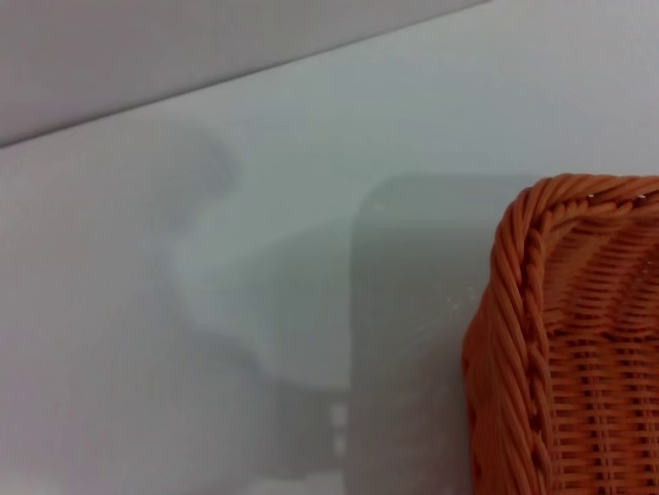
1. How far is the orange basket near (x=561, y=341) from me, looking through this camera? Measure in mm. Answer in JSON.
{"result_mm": 260}
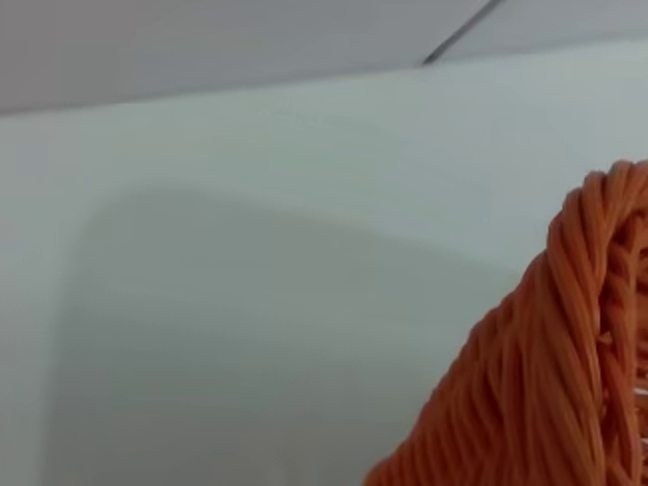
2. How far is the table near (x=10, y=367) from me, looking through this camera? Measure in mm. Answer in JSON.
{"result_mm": 295}
